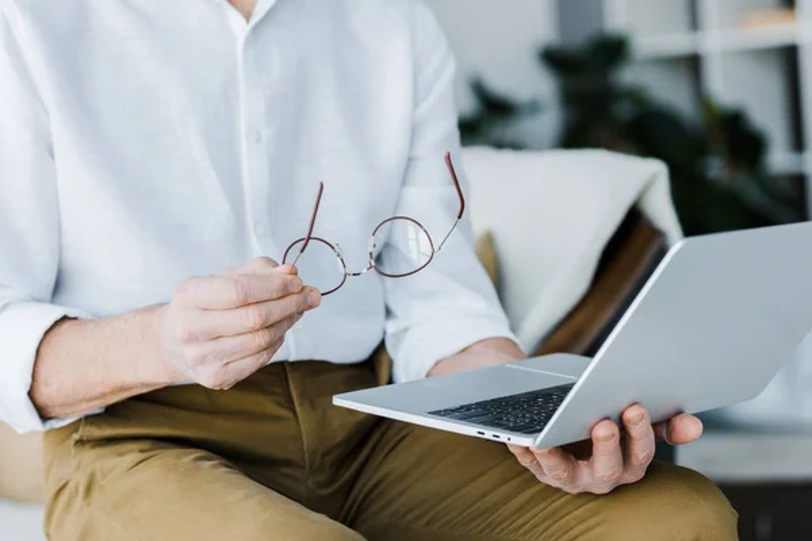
Based on the photo, the length of the eyeglasses is estimated at fourteen centimetres.
The image puts the laptop keyboard at a depth of one hundred twenty-four centimetres.
Measured along its longest side, the eyeglass frame is about thirteen centimetres.
